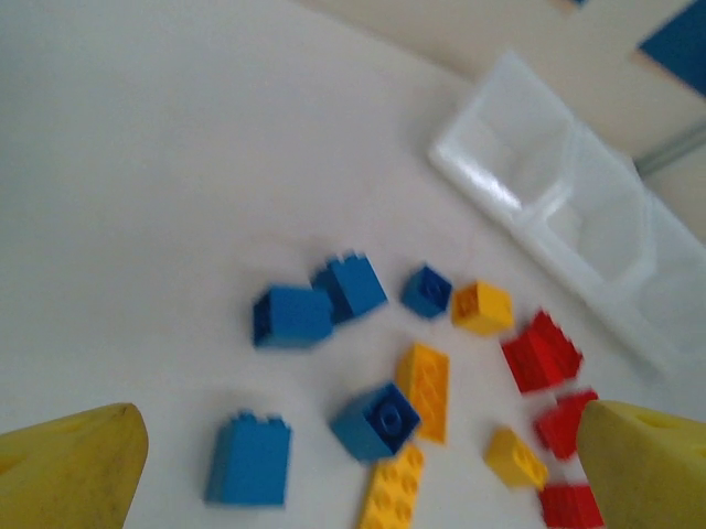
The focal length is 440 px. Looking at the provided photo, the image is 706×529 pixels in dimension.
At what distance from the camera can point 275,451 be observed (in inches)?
8.53

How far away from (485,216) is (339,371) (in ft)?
0.83

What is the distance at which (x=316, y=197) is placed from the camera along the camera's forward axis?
34.4cm

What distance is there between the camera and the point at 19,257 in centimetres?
22.1

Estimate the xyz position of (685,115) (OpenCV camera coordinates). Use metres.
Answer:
(0.549, -0.246, 0.710)

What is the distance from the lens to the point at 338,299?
28.6 centimetres

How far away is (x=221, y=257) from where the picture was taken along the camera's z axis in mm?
281

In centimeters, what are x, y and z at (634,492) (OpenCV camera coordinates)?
(4.9, 4.0, 7.5)

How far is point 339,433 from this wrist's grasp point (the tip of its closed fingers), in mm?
181

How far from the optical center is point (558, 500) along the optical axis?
1.044 ft

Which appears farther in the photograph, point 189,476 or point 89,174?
point 89,174

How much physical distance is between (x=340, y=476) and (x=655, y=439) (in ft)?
0.72

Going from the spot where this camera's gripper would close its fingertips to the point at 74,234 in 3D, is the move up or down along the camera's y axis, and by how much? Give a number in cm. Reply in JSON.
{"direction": "up", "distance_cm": 5.1}

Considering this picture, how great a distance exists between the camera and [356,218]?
14.09 inches

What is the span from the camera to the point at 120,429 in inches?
3.41

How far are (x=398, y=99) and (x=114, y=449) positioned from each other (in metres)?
0.45

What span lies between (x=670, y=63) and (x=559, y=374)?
0.53 m

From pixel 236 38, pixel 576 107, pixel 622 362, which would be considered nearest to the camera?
pixel 236 38

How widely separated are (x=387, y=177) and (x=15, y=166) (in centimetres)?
27.3

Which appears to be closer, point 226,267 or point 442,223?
point 226,267

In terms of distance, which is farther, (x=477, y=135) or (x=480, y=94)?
(x=477, y=135)

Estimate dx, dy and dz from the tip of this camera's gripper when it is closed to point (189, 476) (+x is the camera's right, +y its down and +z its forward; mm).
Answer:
(-85, 74, 126)

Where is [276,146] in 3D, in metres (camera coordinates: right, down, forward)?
(-0.062, -0.094, 0.346)

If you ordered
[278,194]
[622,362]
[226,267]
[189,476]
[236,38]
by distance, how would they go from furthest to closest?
[622,362] → [236,38] → [278,194] → [226,267] → [189,476]

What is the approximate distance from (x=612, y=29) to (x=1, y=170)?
0.66m

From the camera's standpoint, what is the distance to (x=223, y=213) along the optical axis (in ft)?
0.97

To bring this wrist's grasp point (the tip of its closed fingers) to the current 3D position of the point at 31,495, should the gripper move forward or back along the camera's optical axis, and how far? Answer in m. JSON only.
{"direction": "back", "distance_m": 0.029}
